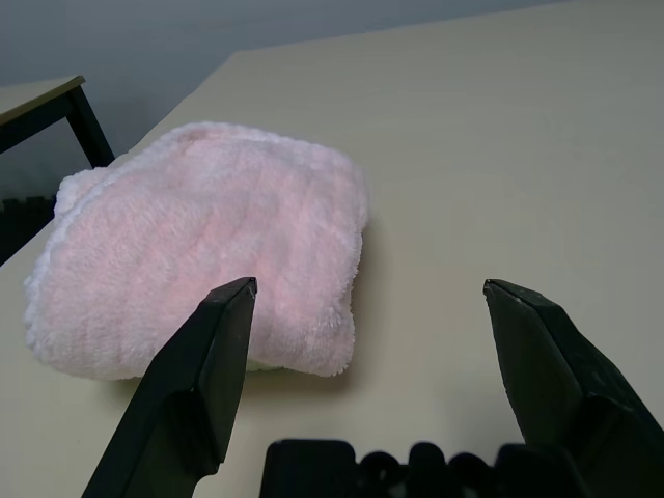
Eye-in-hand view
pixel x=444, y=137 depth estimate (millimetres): 399
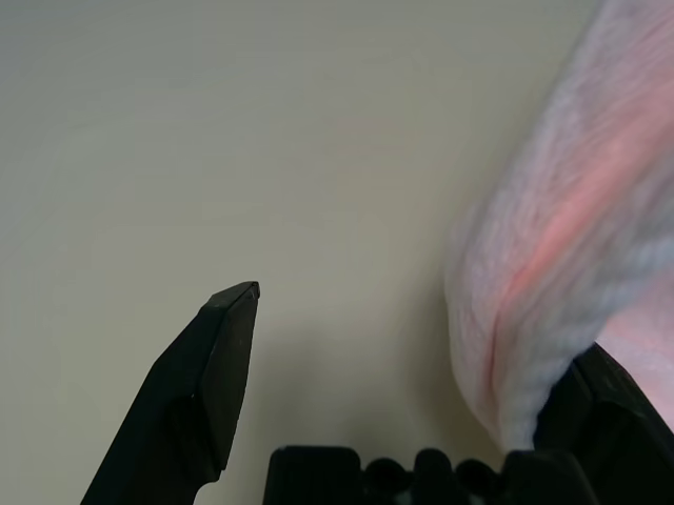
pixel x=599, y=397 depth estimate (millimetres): 72
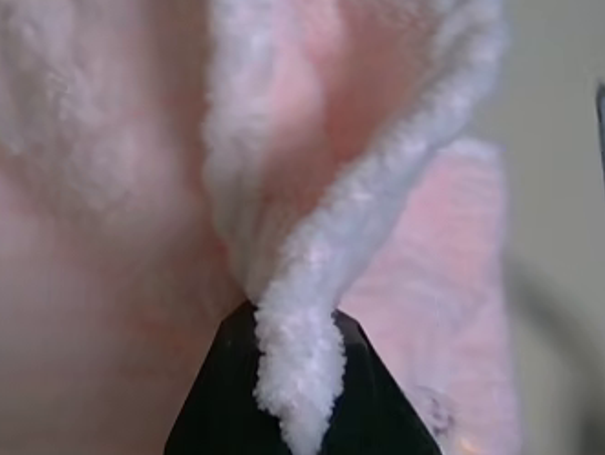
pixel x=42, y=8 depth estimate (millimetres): 123
